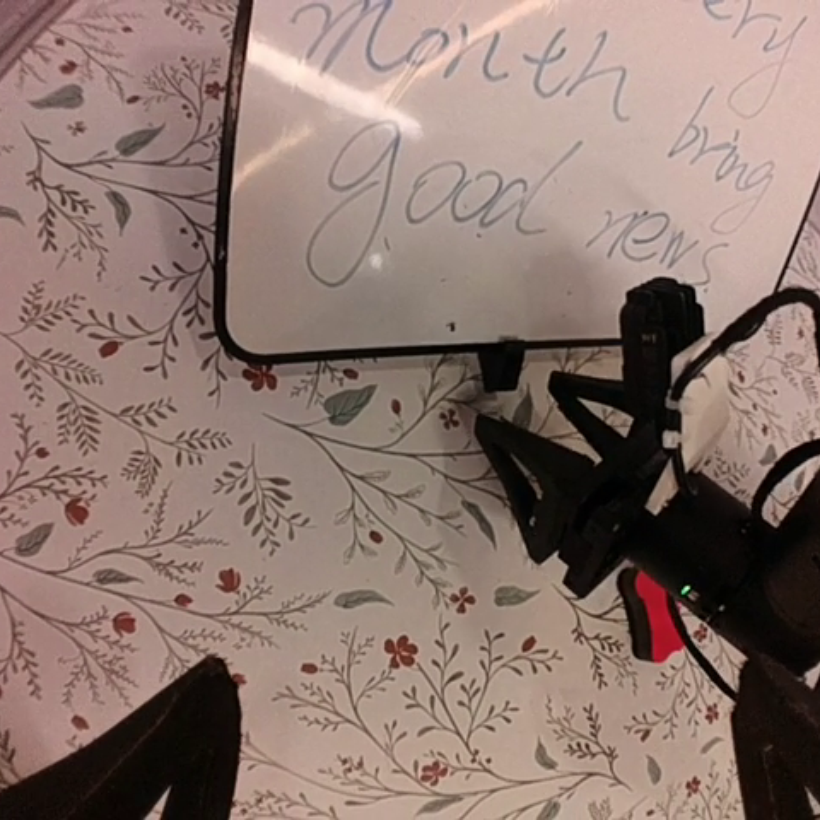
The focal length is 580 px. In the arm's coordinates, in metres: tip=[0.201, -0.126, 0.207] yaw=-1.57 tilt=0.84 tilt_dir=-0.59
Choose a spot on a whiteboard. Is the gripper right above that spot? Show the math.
Whiteboard: at (453, 175)
Where the gripper would land: (269, 587)
Offset right in the picture ≈ 0.053 m
Offset up in the picture ≈ 0.189 m
Picture right, in the arm's axes = (cos(yaw), sin(yaw)) = (cos(-1.57), sin(-1.57)) = (0.001, -1.000)
Picture up, in the arm's axes = (-sin(yaw), cos(yaw)) = (1.000, 0.001)
Move = offset right * picture right + offset up * picture up = 0.053 * (0.001, -1.000) + 0.189 * (1.000, 0.001) = (0.189, -0.053) m
Target = tip + move = (0.201, -0.126) + (0.189, -0.053) = (0.390, -0.179) m
Length of the move = sqrt(0.189^2 + (-0.053)^2) = 0.196 m
Lined up (within 0.02 m)? 0.196 >= 0.02, so no
